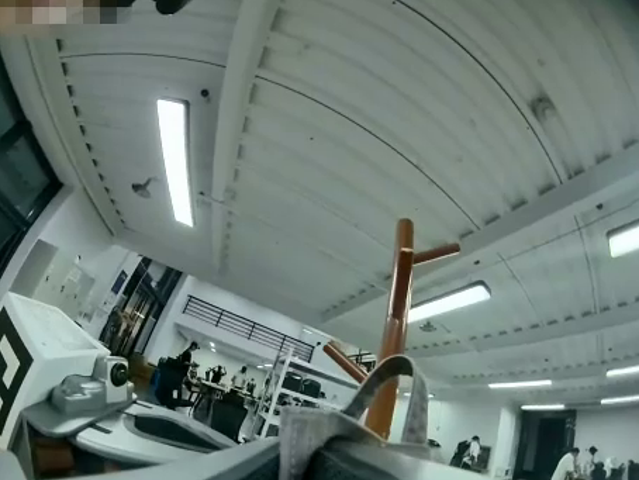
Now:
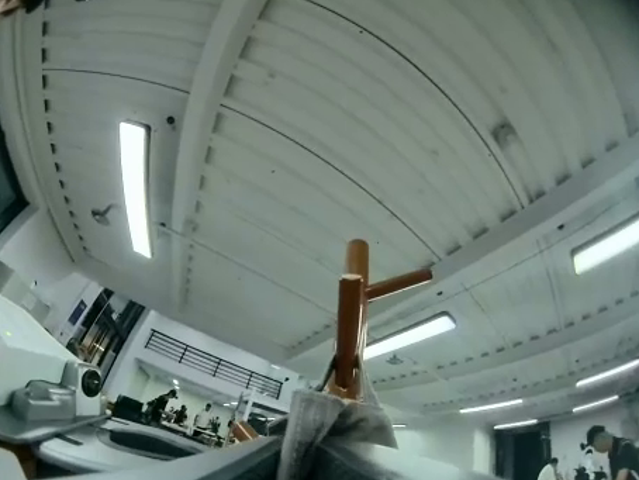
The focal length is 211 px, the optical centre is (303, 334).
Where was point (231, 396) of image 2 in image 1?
[265, 358]
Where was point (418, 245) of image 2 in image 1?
[457, 213]
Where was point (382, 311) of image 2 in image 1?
[418, 277]
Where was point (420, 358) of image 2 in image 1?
[453, 327]
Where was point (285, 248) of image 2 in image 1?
[323, 213]
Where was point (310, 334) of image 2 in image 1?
[345, 298]
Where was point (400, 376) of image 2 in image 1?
[432, 344]
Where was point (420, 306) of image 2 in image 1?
[456, 274]
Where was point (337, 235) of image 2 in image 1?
[376, 201]
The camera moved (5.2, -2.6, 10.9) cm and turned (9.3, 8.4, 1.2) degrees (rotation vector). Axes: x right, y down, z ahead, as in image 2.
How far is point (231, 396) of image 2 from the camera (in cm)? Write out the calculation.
Same point in image 1: (265, 358)
Lens distortion: small
With the camera's turn undone = (265, 358) rotated by (-9.3, -8.4, -1.2) degrees = (231, 397)
Disparity in y = 397 − 396 = 1 px, too small to triangulate
Estimated depth ≈ 522.0 cm
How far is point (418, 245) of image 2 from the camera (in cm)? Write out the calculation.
Same point in image 1: (457, 213)
Lens distortion: too large to triangulate
Estimated depth ≈ 140.6 cm
